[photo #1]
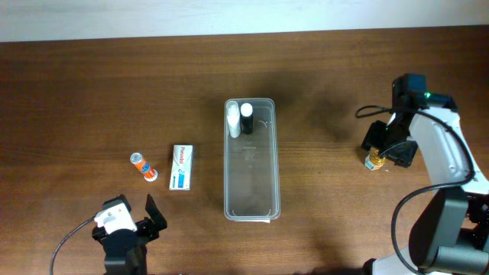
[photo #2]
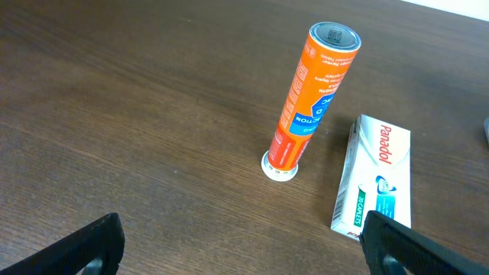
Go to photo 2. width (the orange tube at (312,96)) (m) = 0.027
